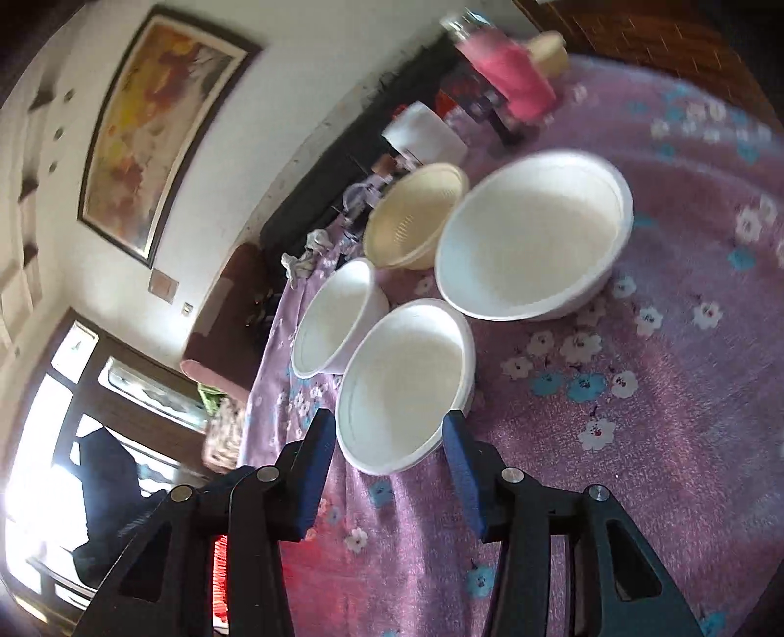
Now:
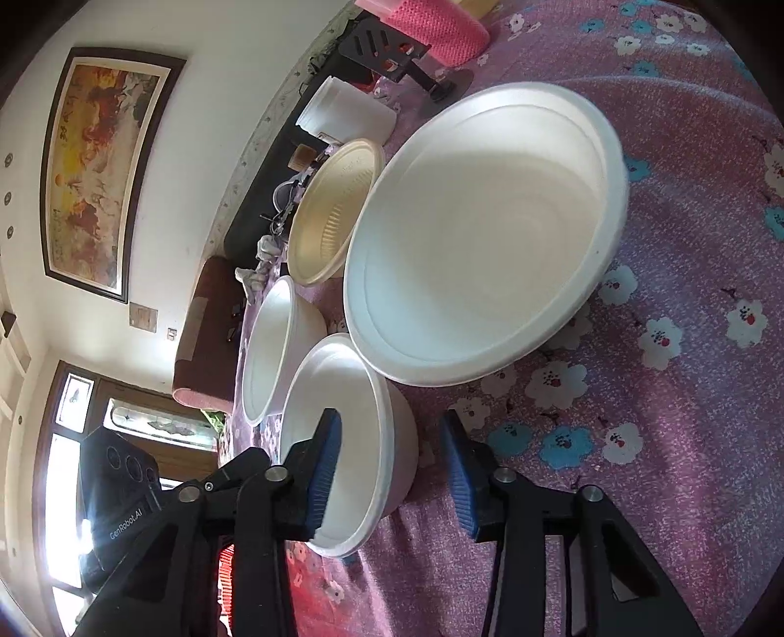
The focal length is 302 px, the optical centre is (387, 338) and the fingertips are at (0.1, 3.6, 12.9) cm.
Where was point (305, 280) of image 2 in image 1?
[382, 263]
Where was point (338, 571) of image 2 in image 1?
[366, 516]
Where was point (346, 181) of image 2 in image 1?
[422, 193]
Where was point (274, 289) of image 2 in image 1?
[345, 268]
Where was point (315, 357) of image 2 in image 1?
[396, 317]
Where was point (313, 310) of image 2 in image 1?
[380, 291]
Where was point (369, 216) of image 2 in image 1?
[458, 221]
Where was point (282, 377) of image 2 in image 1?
[353, 335]
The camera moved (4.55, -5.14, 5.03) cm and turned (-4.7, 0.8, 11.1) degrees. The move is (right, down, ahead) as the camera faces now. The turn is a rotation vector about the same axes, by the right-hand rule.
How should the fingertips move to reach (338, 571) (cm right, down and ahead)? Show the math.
Match in image 1: (366, 516)
Lens distortion: too large to triangulate
Estimated depth ≈ 18.5 cm
Right of the camera ≈ -3.9 cm
Down from the camera ≈ 18.6 cm
From the fingertips = (right, down, depth) - fingertips = (-3.9, 18.6, 18.5) - (0.1, 3.6, 12.9) = (-4.0, 15.0, 5.6) cm
Is that point where the fingertips would close? no
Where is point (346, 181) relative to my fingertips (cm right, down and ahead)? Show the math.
Match in image 1: (422, 193)
Lens distortion: too large to triangulate
Estimated depth ≈ 28.4 cm
Right of the camera ≈ -4.2 cm
Down from the camera ≈ -16.5 cm
From the fingertips = (right, down, depth) - fingertips = (-4.2, -16.5, 28.4) - (0.1, 3.6, 12.9) = (-4.3, -20.1, 15.5) cm
Is that point where the fingertips would close? no
